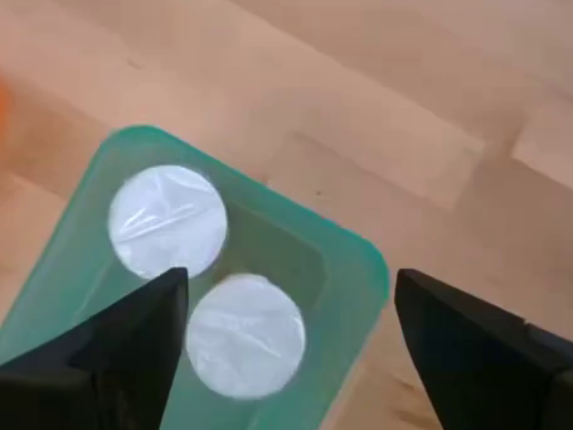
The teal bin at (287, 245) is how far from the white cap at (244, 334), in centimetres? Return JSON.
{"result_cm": 8.0}
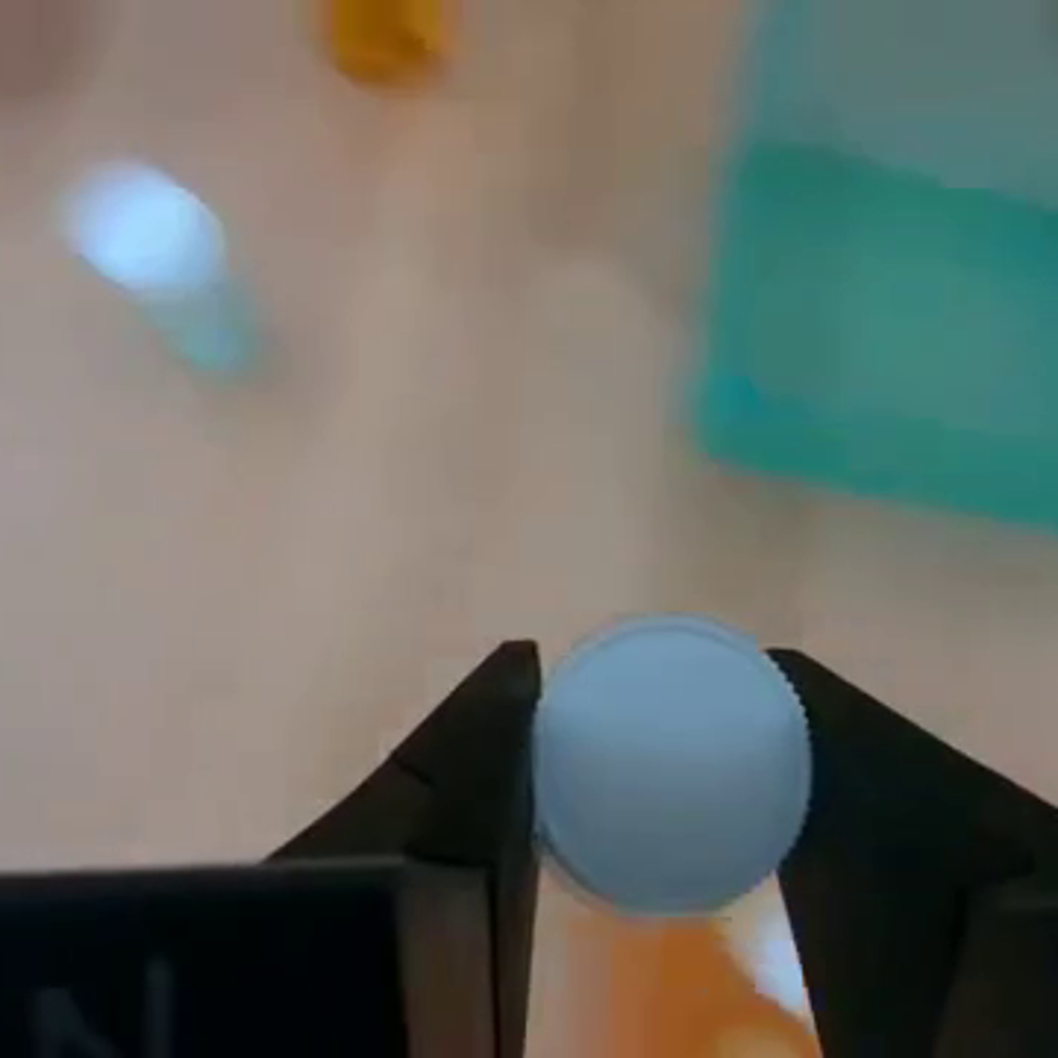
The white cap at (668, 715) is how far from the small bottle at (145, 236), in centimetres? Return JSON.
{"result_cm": 18.0}
